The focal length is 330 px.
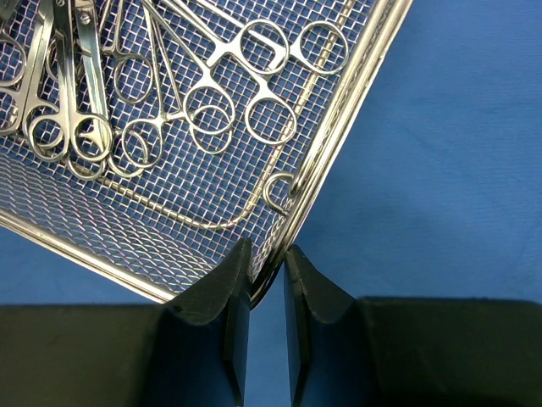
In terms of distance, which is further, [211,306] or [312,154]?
[312,154]

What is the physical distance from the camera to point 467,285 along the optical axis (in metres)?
0.20

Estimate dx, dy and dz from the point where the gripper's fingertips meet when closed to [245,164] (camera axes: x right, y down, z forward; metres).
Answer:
(-0.011, -0.041, 0.044)

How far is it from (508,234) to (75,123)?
265 millimetres

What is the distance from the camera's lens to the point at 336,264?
0.20 meters

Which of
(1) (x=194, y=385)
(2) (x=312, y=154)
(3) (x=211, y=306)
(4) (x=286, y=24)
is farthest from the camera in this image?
(4) (x=286, y=24)

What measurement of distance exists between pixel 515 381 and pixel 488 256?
0.20 metres

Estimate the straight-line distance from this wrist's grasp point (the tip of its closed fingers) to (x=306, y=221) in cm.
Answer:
6.0

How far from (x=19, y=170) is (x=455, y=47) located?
0.878 ft

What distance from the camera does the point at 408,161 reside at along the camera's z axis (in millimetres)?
196

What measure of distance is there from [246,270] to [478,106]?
6.71 inches

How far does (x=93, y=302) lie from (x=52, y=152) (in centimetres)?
10.0

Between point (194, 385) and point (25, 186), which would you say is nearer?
point (194, 385)

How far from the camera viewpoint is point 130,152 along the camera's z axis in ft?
0.65

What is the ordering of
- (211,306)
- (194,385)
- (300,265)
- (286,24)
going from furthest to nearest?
(286,24)
(300,265)
(211,306)
(194,385)

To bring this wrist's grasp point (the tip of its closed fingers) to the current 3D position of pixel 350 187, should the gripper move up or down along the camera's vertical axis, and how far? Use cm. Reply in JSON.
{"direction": "up", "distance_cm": 2.7}

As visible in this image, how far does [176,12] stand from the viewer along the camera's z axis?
185 millimetres

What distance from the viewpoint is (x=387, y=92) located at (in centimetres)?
19.2

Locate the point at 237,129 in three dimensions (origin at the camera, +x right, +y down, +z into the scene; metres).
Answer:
(-0.018, -0.042, 0.191)

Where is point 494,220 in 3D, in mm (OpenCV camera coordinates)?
(135, 11, 197)

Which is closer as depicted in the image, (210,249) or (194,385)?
(194,385)

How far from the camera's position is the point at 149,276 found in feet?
0.56

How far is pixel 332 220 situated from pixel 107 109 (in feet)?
0.48

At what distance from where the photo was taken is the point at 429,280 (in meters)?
0.20

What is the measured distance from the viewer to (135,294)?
21.5 cm

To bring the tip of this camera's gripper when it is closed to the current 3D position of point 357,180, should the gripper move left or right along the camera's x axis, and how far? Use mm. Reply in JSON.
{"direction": "right", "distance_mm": 56}

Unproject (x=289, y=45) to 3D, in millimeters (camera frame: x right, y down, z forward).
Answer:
(11, -86, 182)
